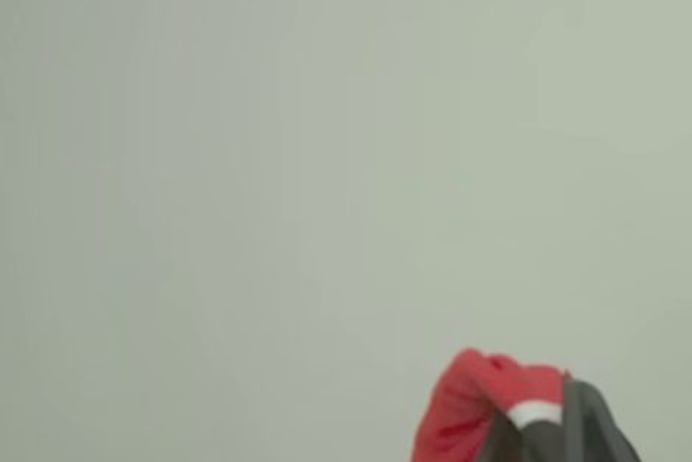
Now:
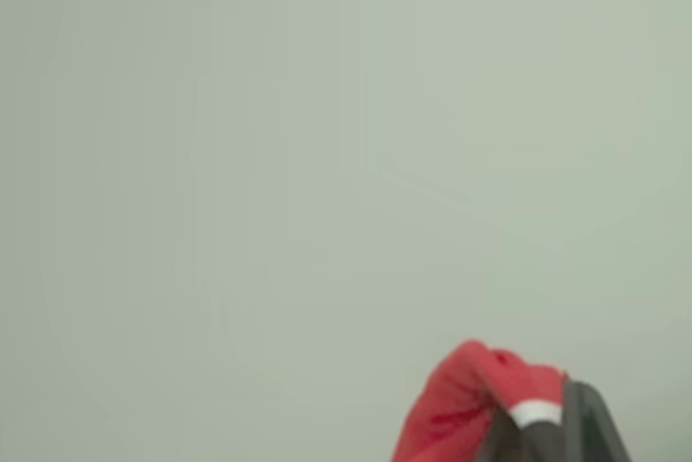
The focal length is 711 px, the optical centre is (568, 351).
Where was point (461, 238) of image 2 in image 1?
out of view
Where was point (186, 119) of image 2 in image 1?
[438, 32]
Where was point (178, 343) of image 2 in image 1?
[405, 271]
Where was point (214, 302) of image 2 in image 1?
[445, 231]
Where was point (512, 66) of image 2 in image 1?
out of view
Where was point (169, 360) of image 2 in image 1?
[395, 287]
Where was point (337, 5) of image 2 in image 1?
out of view
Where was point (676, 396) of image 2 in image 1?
out of view
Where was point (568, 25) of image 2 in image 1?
out of view
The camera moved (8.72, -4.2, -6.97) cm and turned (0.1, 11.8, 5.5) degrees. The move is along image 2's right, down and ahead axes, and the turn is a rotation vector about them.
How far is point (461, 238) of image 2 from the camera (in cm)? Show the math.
Same point in image 1: out of view, so can't triangulate
Depth by eye ≈ 77.6 cm
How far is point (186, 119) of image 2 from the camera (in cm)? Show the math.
Same point in image 1: (438, 32)
Lens distortion: small
Corrected for the turn = (438, 32) rotated by (-0.1, -11.8, -5.5) degrees = (246, 34)
Disparity in y = 34 - 119 = -85 px
Pixels from centre = 34 - 351 = -317 px
Depth = (focal length * move down - pixels from centre * move ahead) / disparity = (711 * (-4.2) - (-317) * (-6.97)) / (-85) = (-2986.2 - 2209.49) / (-85) = -5195.69 / (-85) = 61.1 cm
